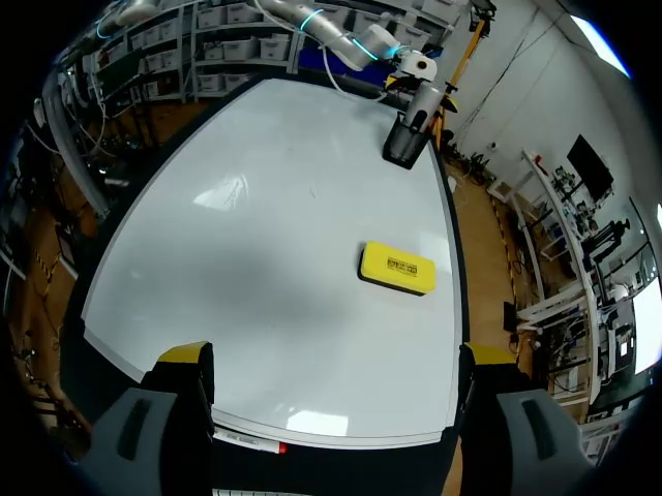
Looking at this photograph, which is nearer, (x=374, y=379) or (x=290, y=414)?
(x=290, y=414)

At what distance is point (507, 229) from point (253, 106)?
8.314 feet

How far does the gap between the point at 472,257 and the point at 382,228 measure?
5.042 ft

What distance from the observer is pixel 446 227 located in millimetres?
383

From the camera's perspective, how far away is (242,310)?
0.768 ft

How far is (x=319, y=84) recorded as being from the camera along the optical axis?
61.7 cm

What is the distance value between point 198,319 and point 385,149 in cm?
46.6

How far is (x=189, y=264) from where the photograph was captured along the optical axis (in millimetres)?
241

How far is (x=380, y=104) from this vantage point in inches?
24.36

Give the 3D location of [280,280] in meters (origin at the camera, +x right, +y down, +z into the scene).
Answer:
(-0.069, 0.034, 0.264)

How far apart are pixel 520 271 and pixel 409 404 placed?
2260 mm

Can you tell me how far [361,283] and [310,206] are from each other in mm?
141

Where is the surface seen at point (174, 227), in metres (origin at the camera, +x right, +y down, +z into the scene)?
(-0.240, -0.037, 0.257)

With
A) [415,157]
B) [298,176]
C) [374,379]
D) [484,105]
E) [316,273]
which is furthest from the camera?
[484,105]

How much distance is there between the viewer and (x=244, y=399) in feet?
0.607

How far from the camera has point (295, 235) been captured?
0.983 ft

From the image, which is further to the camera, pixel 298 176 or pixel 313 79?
pixel 313 79

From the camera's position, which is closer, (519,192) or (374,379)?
(374,379)

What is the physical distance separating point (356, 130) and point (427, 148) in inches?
8.46

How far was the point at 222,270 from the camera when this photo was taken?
250mm

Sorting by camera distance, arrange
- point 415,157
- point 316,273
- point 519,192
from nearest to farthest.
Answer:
point 316,273
point 415,157
point 519,192

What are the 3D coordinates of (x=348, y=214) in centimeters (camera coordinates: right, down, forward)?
(1.8, -6.0, 33.8)

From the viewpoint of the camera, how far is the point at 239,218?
291 millimetres
